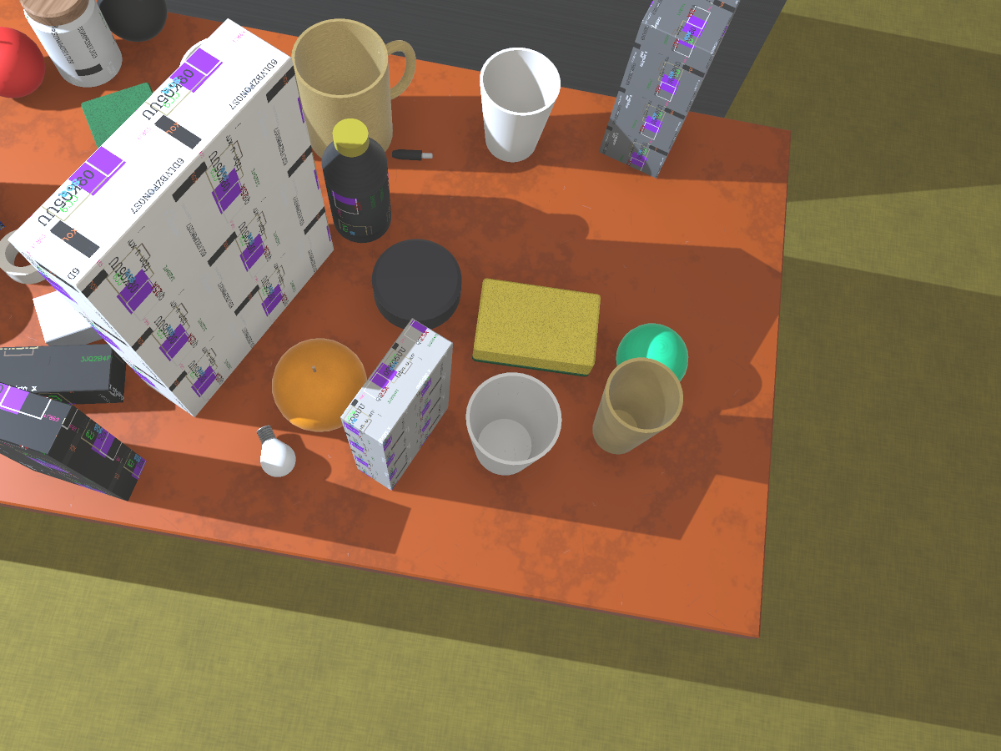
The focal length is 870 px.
**Question:** How distant is the can at (416,283) from the sponge at (536,327) in centimeters? Just the number.
**Answer:** 12.1

**Question:** does the can at (416,283) sit closer to the lens than the point at (274,637) does
Write 1 for yes and 0 for no.
**Answer:** 1

**Question:** Give me the range from the camera to the sponge at (536,327). (in centimeters) Just the number.
**Answer:** 81.6

**Question:** How far away from the viewer does the cup at (512,422) sit in centimeters? Just the number.
**Answer:** 81.5

**Question:** closer to camera: the point at (615,91) or the point at (681,55)?
**Answer:** point at (681,55)

**Question:** What distance separates the point at (192,700) from the point at (681,55) in centimeters? Just the number.
**Answer:** 110.3

**Question:** Is the distance from the camera to the point at (192,700) greater than the distance to the point at (109,6)? Write 1 for yes and 0 for no.
**Answer:** 1

